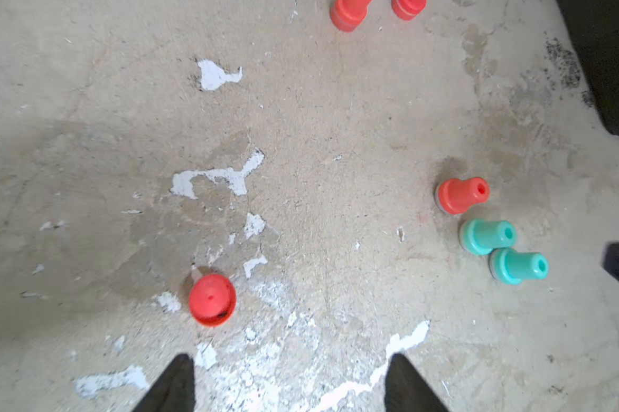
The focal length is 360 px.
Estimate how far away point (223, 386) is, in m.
0.20
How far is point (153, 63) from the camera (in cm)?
22.6
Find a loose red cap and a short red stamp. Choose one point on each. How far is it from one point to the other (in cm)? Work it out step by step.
Loose red cap: at (211, 299), depth ≈ 20.3 cm
Short red stamp: at (462, 194), depth ≈ 25.9 cm
Difference in the image plane ≈ 17.8 cm
Depth difference = 25.9 − 20.3 = 5.6 cm
Straight-line distance = √(difference in the image plane² + depth difference²) = √(17.8² + 5.6²) = 18.7 cm
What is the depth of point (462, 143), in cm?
30.8
